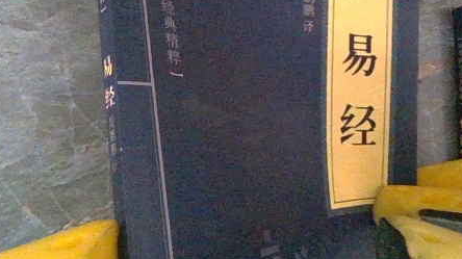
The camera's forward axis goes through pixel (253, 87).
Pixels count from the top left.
<question>How far is the yellow label from the closed-fingertip point along each camera axis (x right, y down, z forward)? Report x, y, z in inches, measured from the fingertips.</question>
<answer>(1.6, -2.2, 2.7)</answer>
<question>Find the displacement vector from the gripper fingertips to the book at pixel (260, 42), in inches, with components along the camera axes, x right, y down, z forward.</question>
<answer>(0.0, -2.0, 1.9)</answer>
